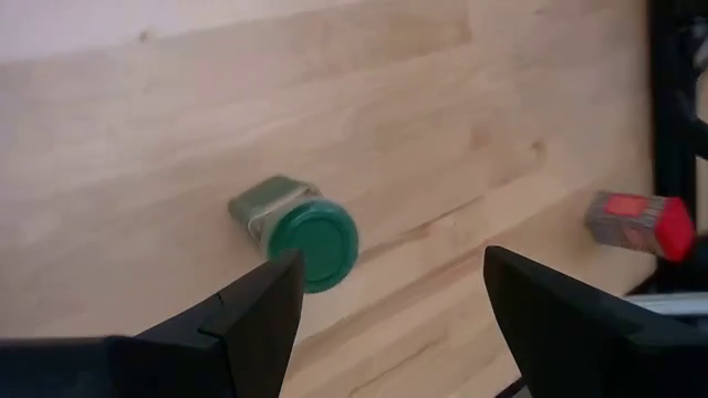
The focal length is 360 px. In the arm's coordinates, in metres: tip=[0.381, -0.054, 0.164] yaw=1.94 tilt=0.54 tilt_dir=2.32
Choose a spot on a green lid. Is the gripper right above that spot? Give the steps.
Green lid: at (315, 228)
Where the gripper would land: (312, 225)
Error right in the picture ≈ 0.002 m
Error up in the picture ≈ -0.002 m
Picture right, in the arm's axes = (cos(yaw), sin(yaw)) = (cos(1.94), sin(1.94)) = (-0.361, 0.933)
Picture up, in the arm's axes = (-sin(yaw), cos(yaw)) = (-0.933, -0.361)
Move = error right × picture right + error up × picture up = 0.002 × (-0.361, 0.933) + (-0.002) × (-0.933, -0.361) = (0.001, 0.003) m
Goal = tip + move = (0.381, -0.054) + (0.001, 0.003) = (0.382, -0.051) m
Distance to move = √(0.001² + 0.003²) = 0.003 m
Lined up (within 0.02 m)? 0.003 < 0.02, so yes
